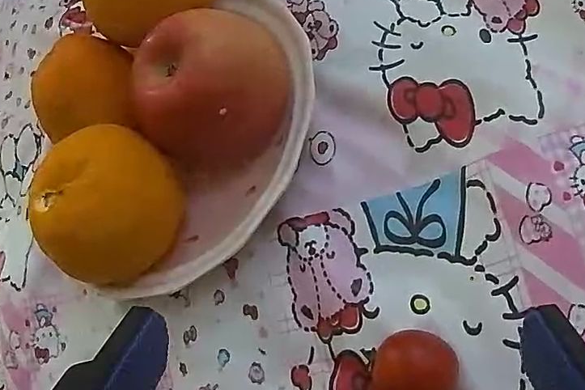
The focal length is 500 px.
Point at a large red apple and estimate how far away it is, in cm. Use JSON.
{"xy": [212, 75], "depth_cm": 22.0}
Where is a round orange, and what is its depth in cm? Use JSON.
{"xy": [104, 203], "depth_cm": 20.8}
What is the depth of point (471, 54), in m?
0.240
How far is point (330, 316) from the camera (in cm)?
22.3
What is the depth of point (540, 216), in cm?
20.2
